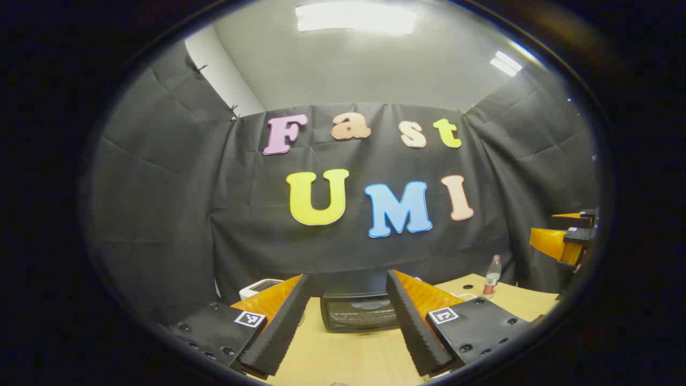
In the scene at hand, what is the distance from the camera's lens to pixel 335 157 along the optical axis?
40.68 inches

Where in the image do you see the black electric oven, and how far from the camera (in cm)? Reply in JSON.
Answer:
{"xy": [358, 313], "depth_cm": 42.2}

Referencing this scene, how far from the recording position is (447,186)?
932 millimetres

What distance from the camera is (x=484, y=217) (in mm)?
851

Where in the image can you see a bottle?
(491,276)

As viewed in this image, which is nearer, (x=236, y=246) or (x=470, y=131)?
(x=236, y=246)

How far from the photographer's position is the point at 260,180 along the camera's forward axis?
96.8 centimetres

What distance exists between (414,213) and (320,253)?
567 millimetres

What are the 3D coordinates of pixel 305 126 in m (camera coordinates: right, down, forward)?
(-0.284, -0.572, 1.136)

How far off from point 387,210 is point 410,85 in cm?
222.6

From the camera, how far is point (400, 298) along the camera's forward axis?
0.104 metres

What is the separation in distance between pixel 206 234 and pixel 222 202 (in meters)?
0.246

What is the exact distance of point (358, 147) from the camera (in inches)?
41.42

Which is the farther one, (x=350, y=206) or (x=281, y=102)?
(x=281, y=102)

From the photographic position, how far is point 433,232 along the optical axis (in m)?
0.859

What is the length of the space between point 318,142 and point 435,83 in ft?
6.965

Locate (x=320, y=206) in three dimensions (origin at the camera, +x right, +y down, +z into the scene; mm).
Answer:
(-128, 67, 930)

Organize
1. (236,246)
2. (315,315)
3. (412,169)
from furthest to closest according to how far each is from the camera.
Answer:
1. (412,169)
2. (236,246)
3. (315,315)

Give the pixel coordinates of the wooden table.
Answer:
[348,359]

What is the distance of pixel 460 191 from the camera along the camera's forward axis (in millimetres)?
920
